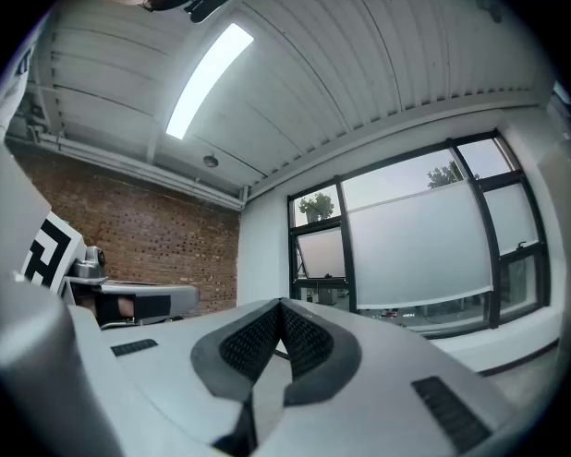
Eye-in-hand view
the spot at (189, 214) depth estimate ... 2.1 meters
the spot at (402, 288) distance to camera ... 1.2 meters
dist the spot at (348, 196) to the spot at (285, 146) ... 1.1 meters
